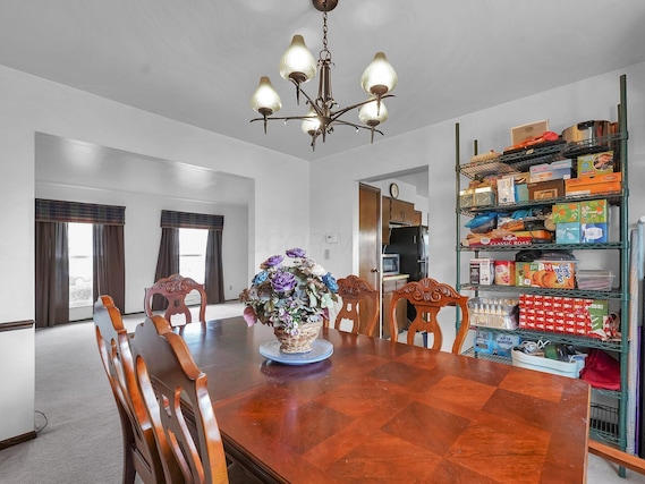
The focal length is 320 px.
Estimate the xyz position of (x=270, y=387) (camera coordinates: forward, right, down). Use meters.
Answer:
(1.12, -0.19, 0.51)

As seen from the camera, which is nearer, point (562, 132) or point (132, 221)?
point (562, 132)

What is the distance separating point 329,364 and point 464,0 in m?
1.81

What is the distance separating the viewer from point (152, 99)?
2465 millimetres

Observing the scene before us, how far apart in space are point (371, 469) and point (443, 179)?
8.62 feet

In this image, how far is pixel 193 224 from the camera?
7151 mm

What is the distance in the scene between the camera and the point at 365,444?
0.79 metres

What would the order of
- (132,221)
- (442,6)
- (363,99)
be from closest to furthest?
1. (442,6)
2. (363,99)
3. (132,221)

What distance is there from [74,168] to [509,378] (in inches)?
211

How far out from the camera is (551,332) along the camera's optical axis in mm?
2062

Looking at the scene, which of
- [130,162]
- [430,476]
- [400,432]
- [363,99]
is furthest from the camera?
[130,162]

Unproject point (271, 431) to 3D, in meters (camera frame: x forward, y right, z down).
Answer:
(0.85, -0.14, 0.51)

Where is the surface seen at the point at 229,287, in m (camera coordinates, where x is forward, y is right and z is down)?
(7.94, -2.35, 1.14)

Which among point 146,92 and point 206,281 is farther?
point 206,281

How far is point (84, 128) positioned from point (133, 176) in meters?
2.65

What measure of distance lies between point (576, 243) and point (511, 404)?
57.5 inches

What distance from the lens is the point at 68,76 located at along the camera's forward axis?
213cm

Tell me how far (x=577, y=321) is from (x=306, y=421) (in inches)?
76.6

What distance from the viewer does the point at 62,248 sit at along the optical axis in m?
5.47

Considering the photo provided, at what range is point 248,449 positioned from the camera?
2.53ft

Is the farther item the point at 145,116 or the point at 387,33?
the point at 145,116

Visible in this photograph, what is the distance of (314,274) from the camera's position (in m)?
1.31

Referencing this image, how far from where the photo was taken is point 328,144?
354 cm
